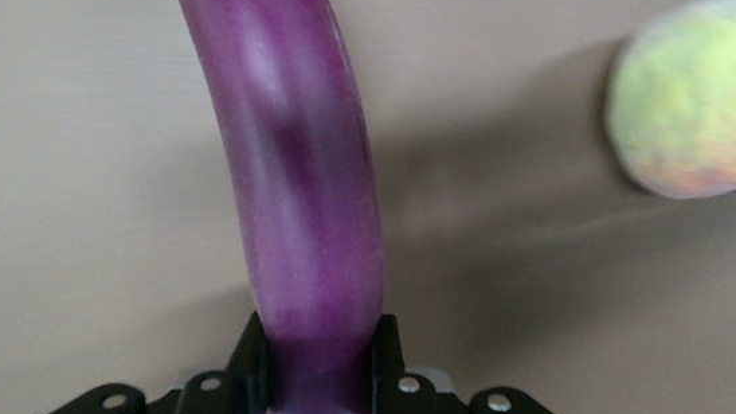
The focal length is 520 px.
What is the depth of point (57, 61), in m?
0.20
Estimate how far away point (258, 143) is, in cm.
12.6
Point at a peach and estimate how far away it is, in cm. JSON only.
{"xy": [700, 94], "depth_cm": 15.7}
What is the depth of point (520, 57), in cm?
20.8
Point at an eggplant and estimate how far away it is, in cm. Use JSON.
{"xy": [285, 128], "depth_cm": 12.4}
